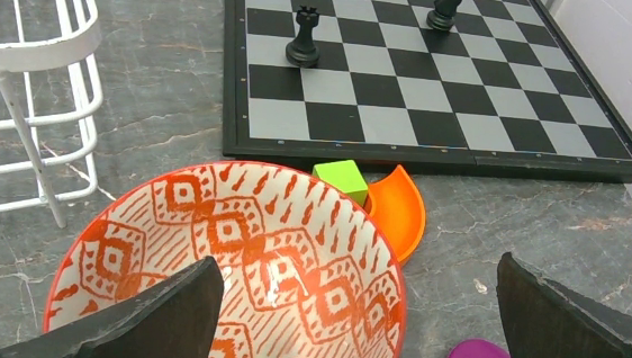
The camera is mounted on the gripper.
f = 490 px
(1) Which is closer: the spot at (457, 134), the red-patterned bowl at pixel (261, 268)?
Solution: red-patterned bowl at pixel (261, 268)
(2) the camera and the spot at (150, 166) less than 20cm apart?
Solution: Nope.
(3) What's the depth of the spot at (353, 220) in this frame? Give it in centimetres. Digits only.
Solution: 19
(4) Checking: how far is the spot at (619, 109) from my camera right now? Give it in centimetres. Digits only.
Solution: 42
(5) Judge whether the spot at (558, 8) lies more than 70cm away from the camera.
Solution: Nope.
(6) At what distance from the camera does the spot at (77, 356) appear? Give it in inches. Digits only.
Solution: 3
